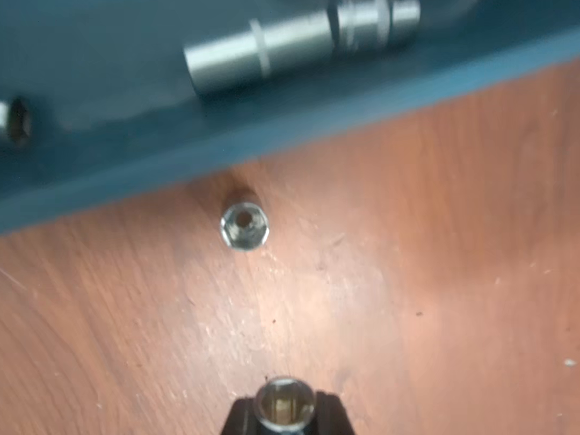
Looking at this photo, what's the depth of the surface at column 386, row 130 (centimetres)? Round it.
15 centimetres.
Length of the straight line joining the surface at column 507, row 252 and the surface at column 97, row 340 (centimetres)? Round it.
19 centimetres.
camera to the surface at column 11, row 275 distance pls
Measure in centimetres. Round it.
14 centimetres.
